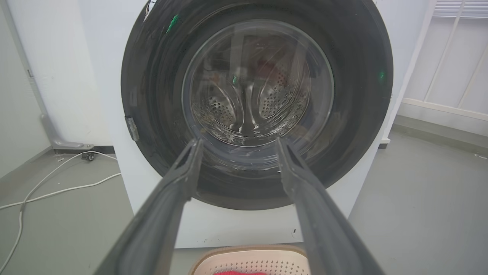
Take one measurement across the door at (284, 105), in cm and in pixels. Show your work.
Actual size: about 48.7 cm
Opposite edges: (123, 105), (387, 105)
Size in pixels = 387 - 123 = 264 px
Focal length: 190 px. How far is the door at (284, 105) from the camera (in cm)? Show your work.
Depth = focal length * actual size / size in pixels = 190 * 48.7 / 264 = 35.0 cm
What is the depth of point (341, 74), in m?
0.34
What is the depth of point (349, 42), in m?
0.31
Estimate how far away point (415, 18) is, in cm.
32.2
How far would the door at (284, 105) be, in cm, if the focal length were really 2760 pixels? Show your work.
Depth = focal length * actual size / size in pixels = 2760 * 48.7 / 264 = 509.1 cm
